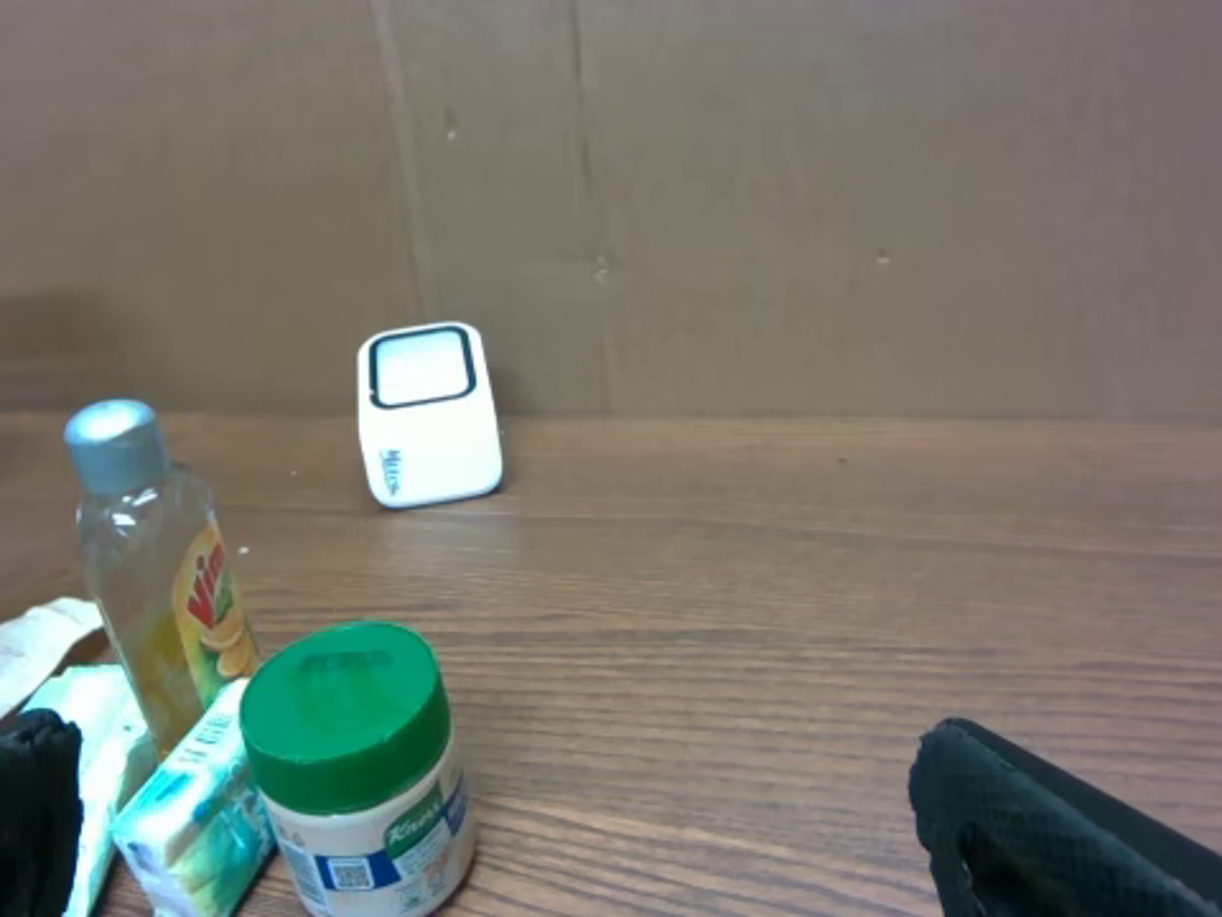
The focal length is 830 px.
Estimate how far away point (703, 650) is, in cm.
39.0
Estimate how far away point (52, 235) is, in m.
0.76
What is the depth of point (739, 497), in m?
0.52
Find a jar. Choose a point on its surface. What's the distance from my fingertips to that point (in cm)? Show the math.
Where the fingertips would meet: pixel (520, 758), depth ≈ 9.5 cm
Jar: pixel (344, 704), depth ≈ 26.3 cm
Ahead = object depth − fingertip depth = 26.3 − 9.5 = 16.8 cm
Right of the fingertips ≈ -5.6 cm
Down from the fingertips ≈ 4.5 cm
Total distance = √(ahead² + right² + down²) = √(16.8² + (-5.6)² + 4.5²) = 18.3 cm
